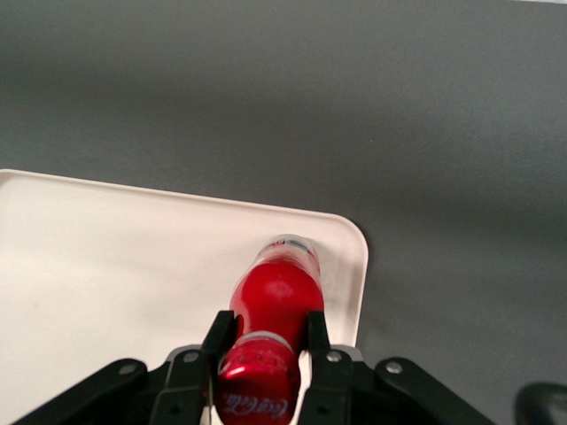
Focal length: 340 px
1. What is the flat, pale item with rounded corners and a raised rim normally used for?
It is normally used for holding or carrying things.
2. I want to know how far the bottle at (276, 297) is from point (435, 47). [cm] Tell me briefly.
26.6 centimetres or so.
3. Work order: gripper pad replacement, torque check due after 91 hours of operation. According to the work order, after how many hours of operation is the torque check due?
91 hours
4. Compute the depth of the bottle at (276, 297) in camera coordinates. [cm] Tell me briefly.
Roughly 15.1 centimetres from the viewpoint.
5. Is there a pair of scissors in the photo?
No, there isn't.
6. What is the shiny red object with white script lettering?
It is a Coca-Cola bottle.
